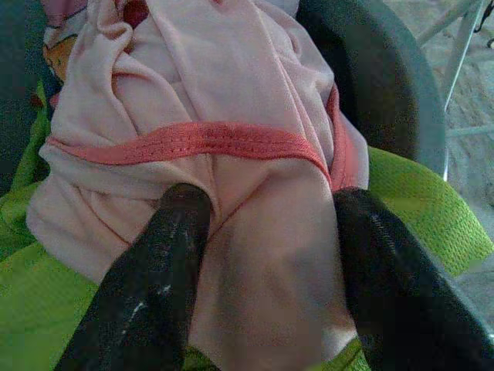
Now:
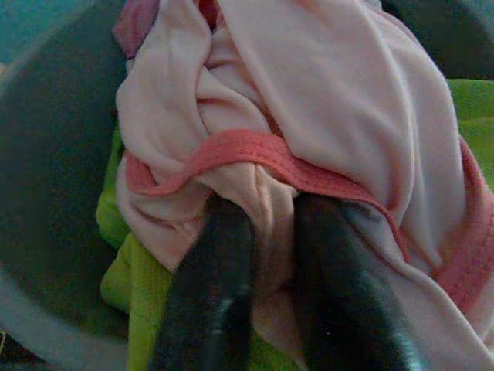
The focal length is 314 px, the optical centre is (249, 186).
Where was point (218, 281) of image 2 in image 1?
on the gripper
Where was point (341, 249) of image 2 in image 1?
on the gripper
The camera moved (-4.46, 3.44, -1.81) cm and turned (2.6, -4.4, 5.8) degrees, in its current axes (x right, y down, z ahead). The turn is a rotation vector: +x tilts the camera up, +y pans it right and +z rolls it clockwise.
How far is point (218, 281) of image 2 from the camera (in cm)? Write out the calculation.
In image 1: it moves with the camera, so can't triangulate
Estimated depth ≈ 5.8 cm
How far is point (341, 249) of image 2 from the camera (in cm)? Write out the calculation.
In image 1: it moves with the camera, so can't triangulate
Estimated depth ≈ 6.3 cm
